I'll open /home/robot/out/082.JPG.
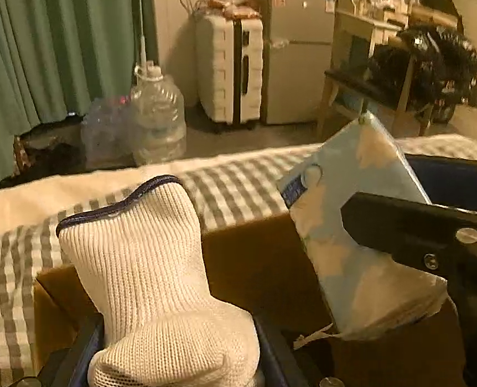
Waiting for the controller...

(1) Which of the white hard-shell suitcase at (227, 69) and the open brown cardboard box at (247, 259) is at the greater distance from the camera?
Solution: white hard-shell suitcase
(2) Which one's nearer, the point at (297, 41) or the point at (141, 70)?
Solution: point at (141, 70)
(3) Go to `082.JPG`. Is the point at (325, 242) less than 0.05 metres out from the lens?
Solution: No.
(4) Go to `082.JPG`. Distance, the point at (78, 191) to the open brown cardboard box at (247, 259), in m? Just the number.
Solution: 0.31
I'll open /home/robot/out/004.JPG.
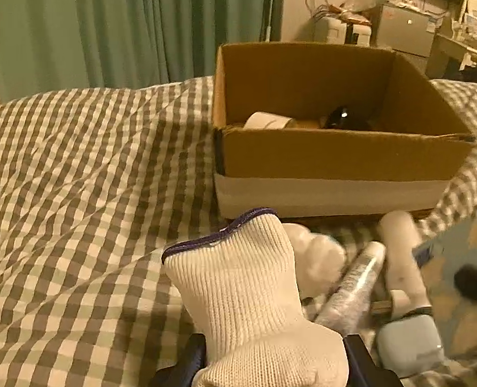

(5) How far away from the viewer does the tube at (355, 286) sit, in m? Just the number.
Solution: 0.20
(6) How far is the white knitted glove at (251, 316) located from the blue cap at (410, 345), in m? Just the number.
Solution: 0.13
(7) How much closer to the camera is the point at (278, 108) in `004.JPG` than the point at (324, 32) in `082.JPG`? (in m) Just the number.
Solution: 1.18
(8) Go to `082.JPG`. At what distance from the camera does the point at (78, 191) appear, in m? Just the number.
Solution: 0.40
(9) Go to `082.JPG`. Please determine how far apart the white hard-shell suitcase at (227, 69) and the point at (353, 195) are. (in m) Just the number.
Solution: 1.50
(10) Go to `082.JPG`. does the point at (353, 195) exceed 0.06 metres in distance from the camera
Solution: Yes.
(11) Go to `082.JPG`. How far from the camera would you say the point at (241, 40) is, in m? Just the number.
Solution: 1.41
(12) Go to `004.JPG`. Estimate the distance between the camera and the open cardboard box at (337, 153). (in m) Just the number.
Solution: 0.19
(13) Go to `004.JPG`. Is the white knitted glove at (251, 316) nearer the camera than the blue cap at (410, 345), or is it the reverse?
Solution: white knitted glove
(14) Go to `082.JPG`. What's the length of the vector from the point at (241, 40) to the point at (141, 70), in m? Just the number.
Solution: 0.46
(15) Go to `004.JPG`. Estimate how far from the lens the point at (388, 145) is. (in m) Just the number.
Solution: 0.19
